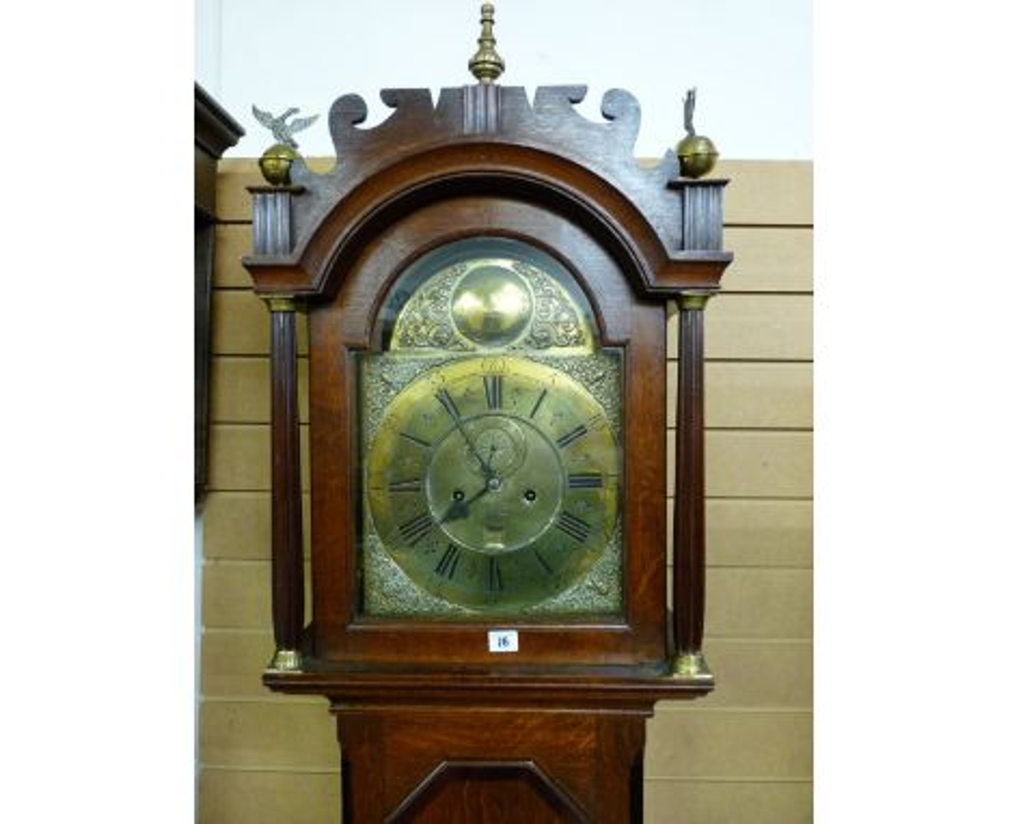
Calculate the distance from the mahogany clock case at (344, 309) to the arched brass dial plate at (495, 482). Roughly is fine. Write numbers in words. one foot
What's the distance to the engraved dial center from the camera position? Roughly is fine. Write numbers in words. four feet
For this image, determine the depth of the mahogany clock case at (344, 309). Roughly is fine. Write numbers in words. four feet
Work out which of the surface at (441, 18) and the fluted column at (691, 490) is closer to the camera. the fluted column at (691, 490)
